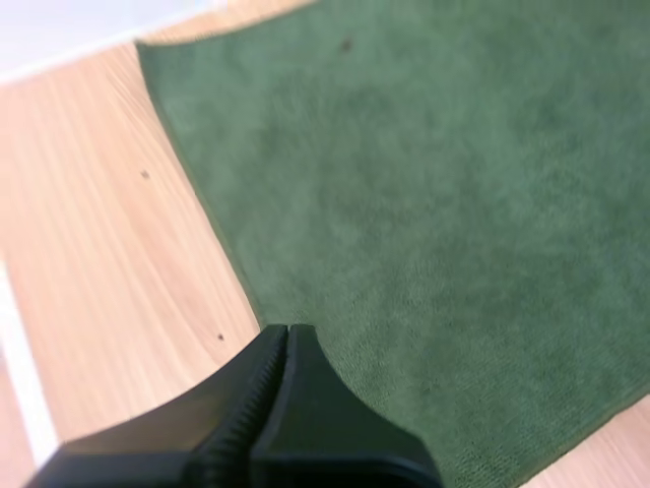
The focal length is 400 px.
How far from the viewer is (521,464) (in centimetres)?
21.3

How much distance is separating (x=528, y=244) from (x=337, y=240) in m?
0.123

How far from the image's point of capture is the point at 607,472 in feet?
0.700

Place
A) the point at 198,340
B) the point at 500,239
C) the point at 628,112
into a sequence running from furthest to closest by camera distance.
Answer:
the point at 628,112 > the point at 500,239 > the point at 198,340

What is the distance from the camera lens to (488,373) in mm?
227

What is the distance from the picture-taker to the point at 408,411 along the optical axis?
220mm

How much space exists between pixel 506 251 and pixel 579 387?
8.8 centimetres

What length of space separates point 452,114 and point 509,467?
225 mm

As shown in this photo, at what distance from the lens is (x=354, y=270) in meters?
0.243

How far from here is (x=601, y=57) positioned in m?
0.303

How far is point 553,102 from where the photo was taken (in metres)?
0.288

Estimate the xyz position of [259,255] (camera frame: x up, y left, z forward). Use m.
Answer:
(-0.008, 0.045, 0.244)

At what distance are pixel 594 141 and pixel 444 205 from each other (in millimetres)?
125

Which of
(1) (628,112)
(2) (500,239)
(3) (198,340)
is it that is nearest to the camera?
(3) (198,340)

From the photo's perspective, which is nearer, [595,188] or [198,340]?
[198,340]

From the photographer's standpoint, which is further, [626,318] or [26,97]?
[26,97]

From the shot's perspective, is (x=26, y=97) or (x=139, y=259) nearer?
(x=139, y=259)

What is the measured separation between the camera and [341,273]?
24.2 centimetres

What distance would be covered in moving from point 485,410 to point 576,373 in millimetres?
59

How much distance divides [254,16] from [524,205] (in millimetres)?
247

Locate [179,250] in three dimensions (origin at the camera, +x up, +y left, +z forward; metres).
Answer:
(-0.005, 0.095, 0.245)

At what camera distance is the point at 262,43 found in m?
0.296

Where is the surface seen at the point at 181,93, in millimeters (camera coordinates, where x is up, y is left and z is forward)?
(107, 108, 280)
